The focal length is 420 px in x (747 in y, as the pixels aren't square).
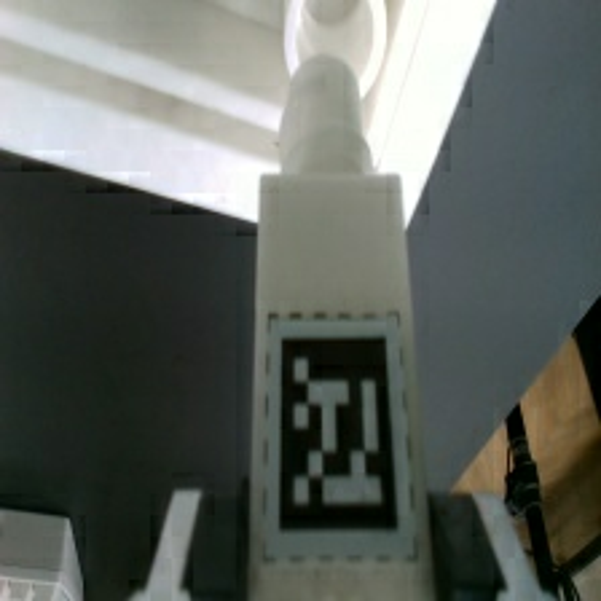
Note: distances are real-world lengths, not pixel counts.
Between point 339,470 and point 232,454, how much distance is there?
0.27 m

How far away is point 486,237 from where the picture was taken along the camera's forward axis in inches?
8.93

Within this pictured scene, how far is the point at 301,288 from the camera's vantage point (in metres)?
0.08

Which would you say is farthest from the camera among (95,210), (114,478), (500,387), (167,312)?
(114,478)

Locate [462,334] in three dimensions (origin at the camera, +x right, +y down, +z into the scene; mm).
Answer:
(99, 13, 266)

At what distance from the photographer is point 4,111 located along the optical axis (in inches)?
5.74

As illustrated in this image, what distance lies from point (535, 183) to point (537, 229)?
0.82 inches

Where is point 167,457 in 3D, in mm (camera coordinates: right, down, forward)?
(-106, 70, 328)

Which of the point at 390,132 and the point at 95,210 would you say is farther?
the point at 95,210

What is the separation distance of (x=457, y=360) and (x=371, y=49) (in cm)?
17.3

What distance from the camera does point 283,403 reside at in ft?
0.25

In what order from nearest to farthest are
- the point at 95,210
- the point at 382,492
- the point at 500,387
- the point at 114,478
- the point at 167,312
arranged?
the point at 382,492
the point at 95,210
the point at 167,312
the point at 500,387
the point at 114,478

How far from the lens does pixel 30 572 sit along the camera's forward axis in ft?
1.17

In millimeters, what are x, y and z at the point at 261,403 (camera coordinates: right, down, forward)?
(-8, 11, 76)

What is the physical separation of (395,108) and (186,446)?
232 mm

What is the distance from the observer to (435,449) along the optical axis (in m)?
0.34

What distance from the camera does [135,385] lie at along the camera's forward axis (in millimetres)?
282

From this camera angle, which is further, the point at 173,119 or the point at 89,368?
the point at 89,368

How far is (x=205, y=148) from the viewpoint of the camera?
155 millimetres

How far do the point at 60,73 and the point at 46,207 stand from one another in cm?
8.0

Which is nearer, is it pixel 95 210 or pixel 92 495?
pixel 95 210

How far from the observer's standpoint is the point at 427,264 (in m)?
0.23

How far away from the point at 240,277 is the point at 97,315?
86mm
